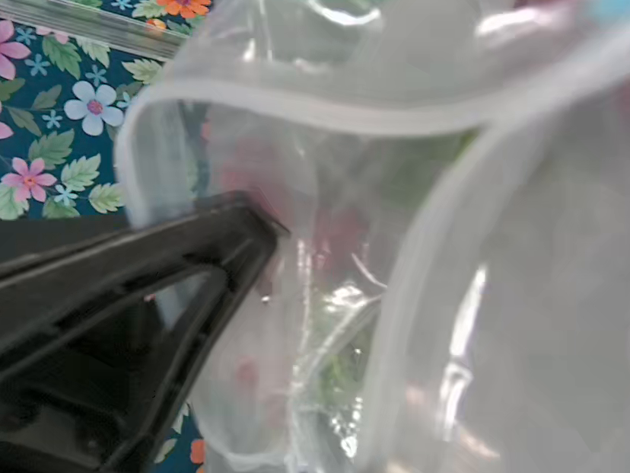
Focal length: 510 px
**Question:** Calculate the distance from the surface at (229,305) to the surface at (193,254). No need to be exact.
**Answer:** 16 mm

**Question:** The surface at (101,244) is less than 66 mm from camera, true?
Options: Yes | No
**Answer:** No

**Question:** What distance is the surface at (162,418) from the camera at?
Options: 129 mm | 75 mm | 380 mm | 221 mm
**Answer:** 129 mm

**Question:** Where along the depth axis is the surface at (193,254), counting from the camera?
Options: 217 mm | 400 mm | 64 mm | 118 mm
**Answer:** 118 mm

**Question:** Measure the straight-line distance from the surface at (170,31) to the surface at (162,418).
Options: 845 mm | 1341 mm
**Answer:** 845 mm

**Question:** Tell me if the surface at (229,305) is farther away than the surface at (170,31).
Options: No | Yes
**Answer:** No

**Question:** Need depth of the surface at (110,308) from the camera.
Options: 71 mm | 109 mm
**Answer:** 109 mm

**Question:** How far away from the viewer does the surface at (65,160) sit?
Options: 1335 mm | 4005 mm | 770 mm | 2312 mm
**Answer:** 770 mm

